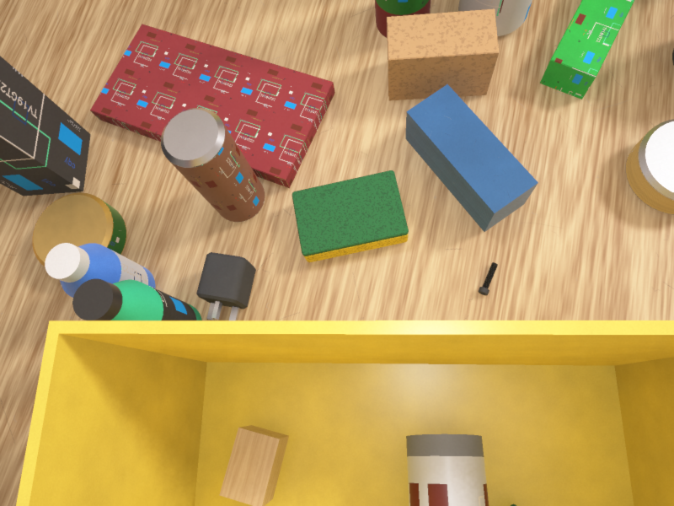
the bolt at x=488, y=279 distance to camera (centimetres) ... 45.7
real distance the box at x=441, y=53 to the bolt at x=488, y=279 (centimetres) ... 21.5
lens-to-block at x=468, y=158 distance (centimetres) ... 44.6
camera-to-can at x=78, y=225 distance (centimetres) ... 49.0
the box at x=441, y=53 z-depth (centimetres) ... 46.0
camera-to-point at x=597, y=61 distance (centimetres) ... 47.2
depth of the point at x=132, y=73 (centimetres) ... 55.2
